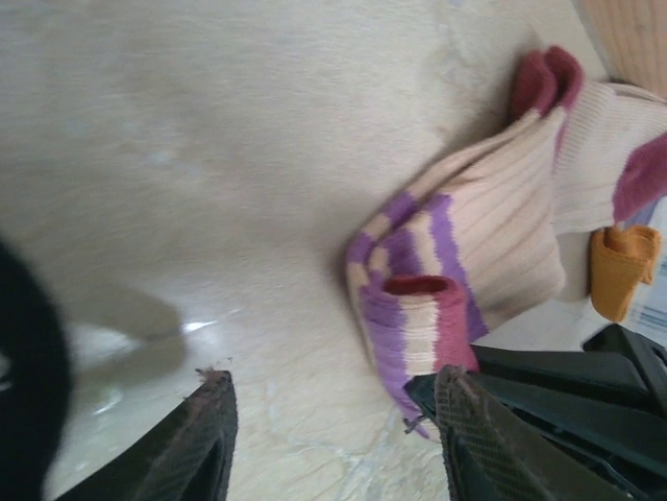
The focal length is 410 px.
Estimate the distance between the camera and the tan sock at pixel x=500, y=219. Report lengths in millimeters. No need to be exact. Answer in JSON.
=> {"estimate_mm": 160}
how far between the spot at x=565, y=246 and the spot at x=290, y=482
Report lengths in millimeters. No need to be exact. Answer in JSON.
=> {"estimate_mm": 220}
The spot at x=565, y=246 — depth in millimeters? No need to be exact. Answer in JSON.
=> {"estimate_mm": 261}
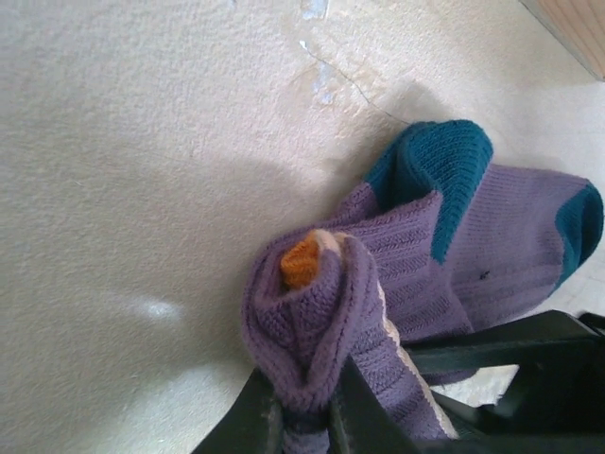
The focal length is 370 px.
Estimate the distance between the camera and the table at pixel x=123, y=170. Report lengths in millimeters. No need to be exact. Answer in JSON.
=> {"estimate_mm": 75}
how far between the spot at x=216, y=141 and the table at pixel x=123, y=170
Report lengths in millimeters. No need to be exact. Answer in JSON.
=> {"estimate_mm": 21}
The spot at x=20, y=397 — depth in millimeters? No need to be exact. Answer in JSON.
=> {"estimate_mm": 73}
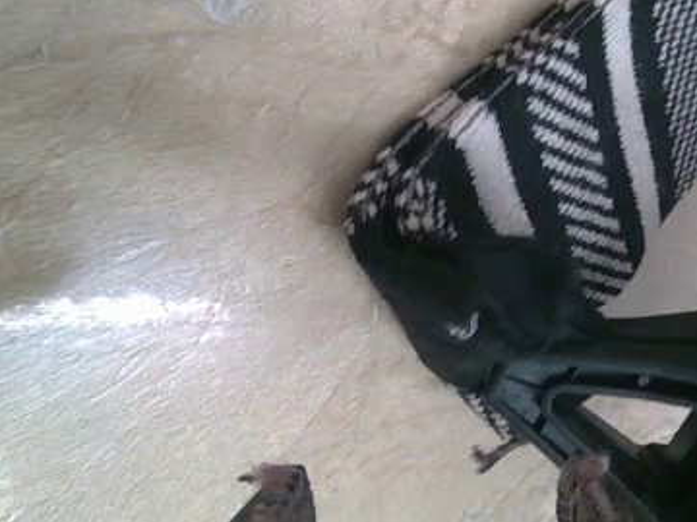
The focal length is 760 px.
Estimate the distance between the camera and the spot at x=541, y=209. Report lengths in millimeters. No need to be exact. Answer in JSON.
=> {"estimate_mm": 163}
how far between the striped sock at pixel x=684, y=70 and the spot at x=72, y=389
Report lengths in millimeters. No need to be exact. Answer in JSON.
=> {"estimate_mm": 152}
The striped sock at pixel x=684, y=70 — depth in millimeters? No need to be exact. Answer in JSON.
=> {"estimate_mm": 176}
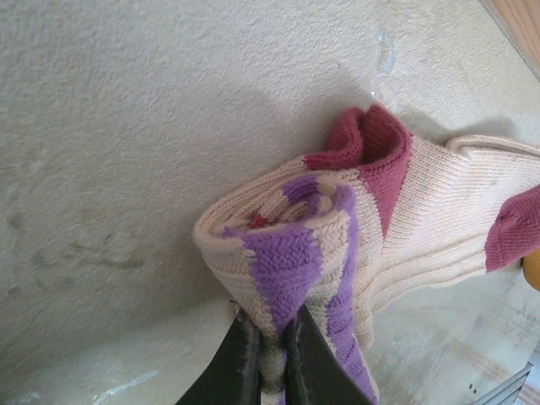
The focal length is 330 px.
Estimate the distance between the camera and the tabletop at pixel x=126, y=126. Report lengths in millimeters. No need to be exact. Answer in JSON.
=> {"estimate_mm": 74}
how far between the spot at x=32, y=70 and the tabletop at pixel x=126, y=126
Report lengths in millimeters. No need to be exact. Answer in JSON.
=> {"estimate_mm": 19}
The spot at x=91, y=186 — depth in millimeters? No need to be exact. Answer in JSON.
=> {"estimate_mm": 74}
